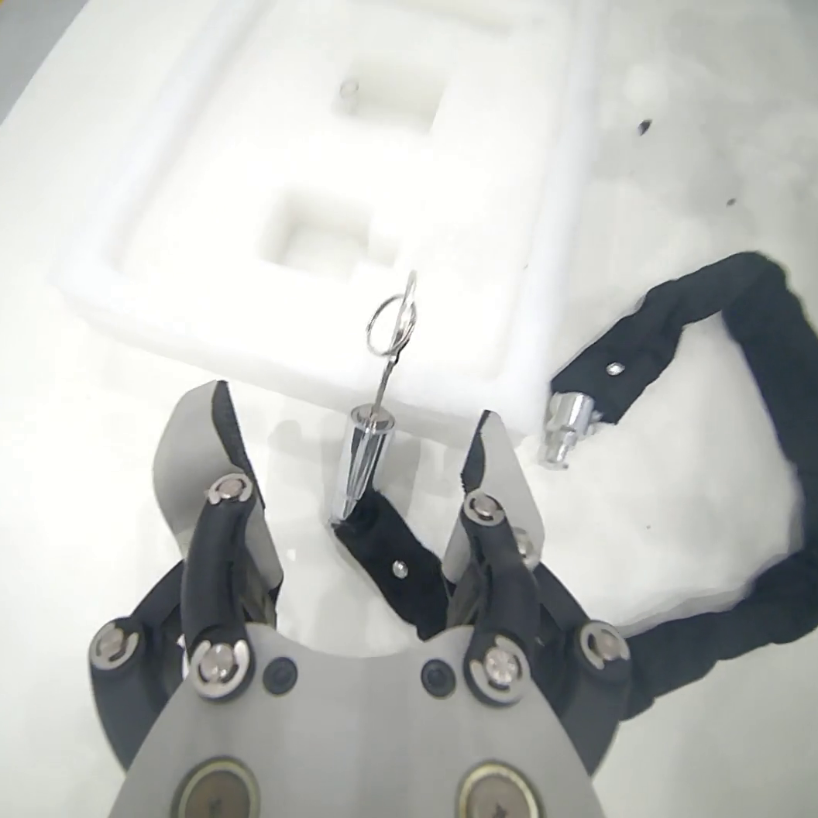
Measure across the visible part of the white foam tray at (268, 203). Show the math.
Real size ≈ 20.2 cm
Edges: (129, 147), (574, 229)
Apparent size = √((574 − 129)² + (229 − 147)²) = 452 px
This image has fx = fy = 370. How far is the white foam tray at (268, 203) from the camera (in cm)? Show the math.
Depth = focal length × real size / apparent size = 370 × 20.2 / 452 = 16.5 cm
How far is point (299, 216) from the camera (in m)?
0.177
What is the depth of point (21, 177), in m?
0.201
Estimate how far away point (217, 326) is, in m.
0.143
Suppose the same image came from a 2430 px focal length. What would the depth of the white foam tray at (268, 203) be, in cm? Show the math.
Depth = focal length × real size / apparent size = 2430 × 20.2 / 452 = 108.6 cm
